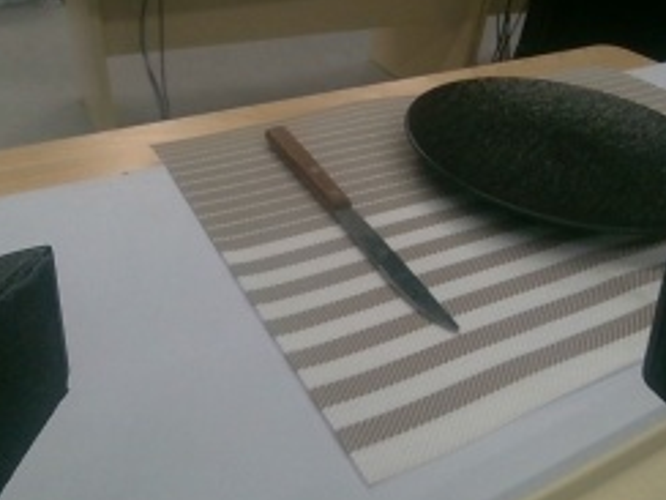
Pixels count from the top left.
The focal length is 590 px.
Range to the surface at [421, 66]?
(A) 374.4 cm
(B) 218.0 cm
B
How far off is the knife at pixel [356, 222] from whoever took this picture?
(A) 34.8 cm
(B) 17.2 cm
A
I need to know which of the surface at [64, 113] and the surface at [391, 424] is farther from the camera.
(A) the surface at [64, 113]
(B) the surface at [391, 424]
A
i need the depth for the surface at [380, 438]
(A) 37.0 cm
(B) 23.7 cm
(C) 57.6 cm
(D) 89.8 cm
B
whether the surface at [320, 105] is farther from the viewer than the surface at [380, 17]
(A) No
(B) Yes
A
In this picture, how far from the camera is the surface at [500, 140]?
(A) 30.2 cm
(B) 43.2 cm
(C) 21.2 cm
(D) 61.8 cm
B
